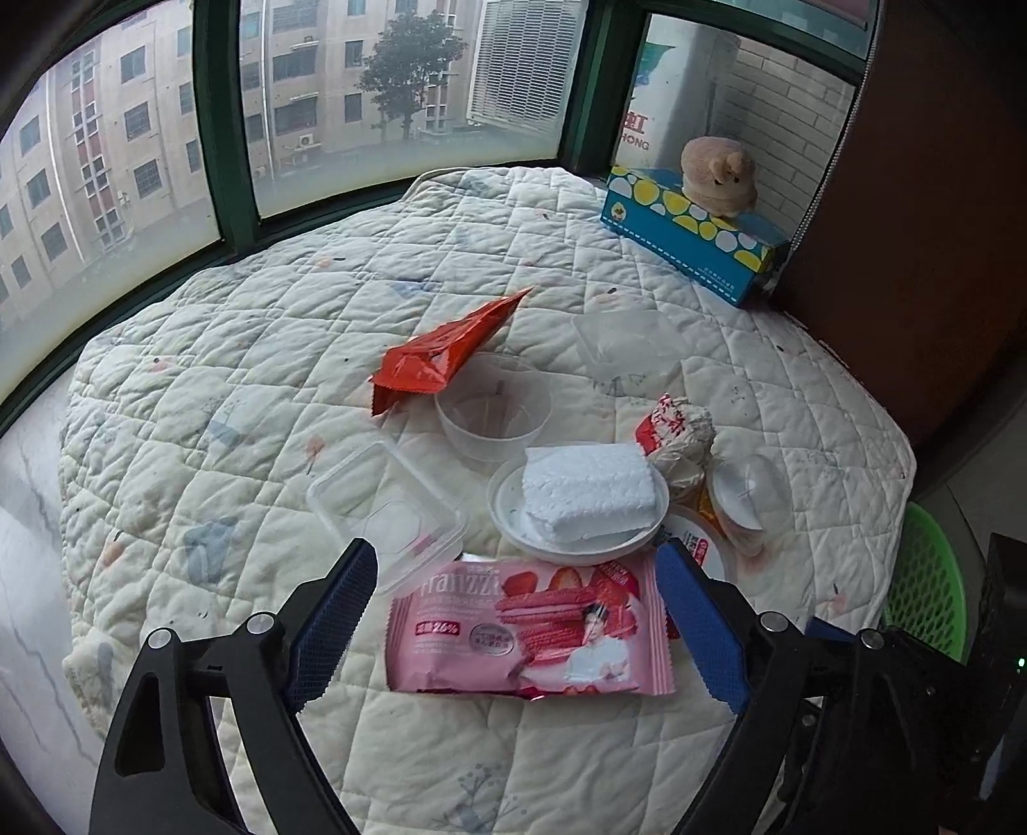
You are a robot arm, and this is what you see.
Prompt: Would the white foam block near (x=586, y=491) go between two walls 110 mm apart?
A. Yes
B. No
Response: A

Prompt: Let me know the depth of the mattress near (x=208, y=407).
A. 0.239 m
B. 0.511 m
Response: A

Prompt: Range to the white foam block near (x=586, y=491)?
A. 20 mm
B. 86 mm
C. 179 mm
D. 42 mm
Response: C

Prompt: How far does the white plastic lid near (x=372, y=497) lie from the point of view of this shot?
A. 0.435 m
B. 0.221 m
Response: B

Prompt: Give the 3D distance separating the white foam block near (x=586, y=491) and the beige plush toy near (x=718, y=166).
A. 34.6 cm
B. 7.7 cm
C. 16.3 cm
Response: A

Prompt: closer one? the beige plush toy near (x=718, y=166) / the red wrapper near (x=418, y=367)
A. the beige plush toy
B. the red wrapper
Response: B

